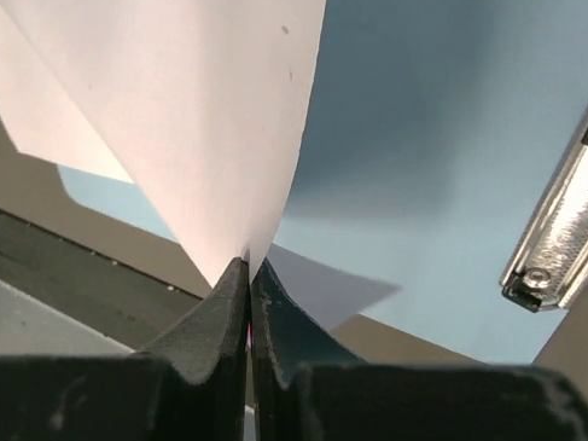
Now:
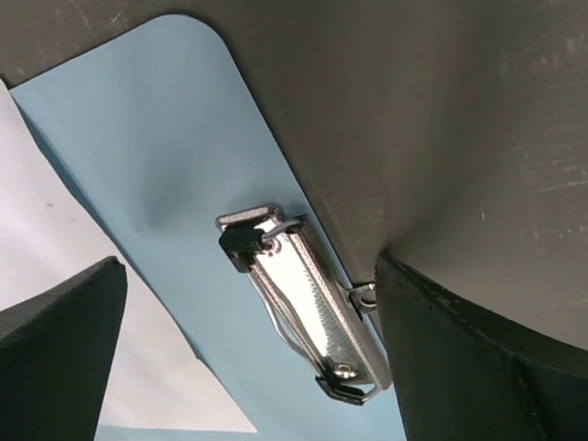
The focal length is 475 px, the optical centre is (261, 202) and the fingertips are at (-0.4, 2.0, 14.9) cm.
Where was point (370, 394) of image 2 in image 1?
[546, 307]
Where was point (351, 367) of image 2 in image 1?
[548, 278]
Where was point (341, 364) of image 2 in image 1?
[539, 271]
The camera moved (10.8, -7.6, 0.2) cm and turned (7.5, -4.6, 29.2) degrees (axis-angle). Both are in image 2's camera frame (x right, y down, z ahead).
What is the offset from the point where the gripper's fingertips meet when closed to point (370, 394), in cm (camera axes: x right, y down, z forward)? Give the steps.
Match in image 1: (546, 307)
Lens distortion: small
With the camera's turn undone = (546, 307) rotated by (-7.5, 4.6, -29.2) degrees = (638, 203)
Disparity in x = 638 - 370 = 268 px
Pixels from centre = 638 - 261 = 377 px
Depth = (focal length * move right - pixels from centre * move ahead) / disparity = (475 * 10.8 - 377 * 0.2) / 268 = (5130 - 75.4) / 268 = 5054.6 / 268 = 18.9 cm
Right of the camera = (x - centre x) * depth / focal length = (370 - 261) * 18.9 / 475 = 4.3 cm
Down from the camera = (y - centre y) * depth / focal length = (394 - 202) * 18.9 / 475 = 7.6 cm
From the fingertips = (right, down, depth) - fingertips = (4.3, 7.6, 18.9) - (-0.4, 2.0, 14.9) = (4.7, 5.6, 4.0) cm
Is that point where the fingertips would close? no
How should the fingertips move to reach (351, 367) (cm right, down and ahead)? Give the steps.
Match in image 1: (548, 278)
Lens distortion: small
With the camera's turn undone = (548, 278) rotated by (-7.5, 4.6, -29.2) degrees = (621, 175)
Disparity in x = 621 - 351 = 270 px
Pixels from centre = 621 - 261 = 360 px
Depth = (focal length * move right - pixels from centre * move ahead) / disparity = (475 * 10.8 - 360 * 0.2) / 270 = (5130 - 72) / 270 = 5058 / 270 = 18.7 cm
Right of the camera = (x - centre x) * depth / focal length = (351 - 261) * 18.7 / 475 = 3.5 cm
Down from the camera = (y - centre y) * depth / focal length = (367 - 202) * 18.7 / 475 = 6.5 cm
From the fingertips = (right, down, depth) - fingertips = (3.5, 6.5, 18.7) - (-0.4, 2.0, 14.9) = (3.9, 4.5, 3.8) cm
Is that point where the fingertips would close? no
